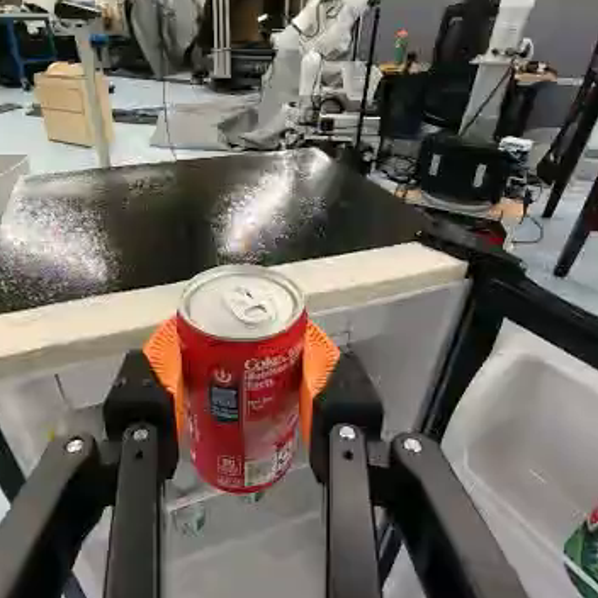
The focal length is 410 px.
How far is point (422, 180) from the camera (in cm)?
163.5
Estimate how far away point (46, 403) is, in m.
0.328
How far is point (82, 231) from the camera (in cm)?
43.5
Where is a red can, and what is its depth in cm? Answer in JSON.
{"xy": [240, 311], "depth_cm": 17.5}
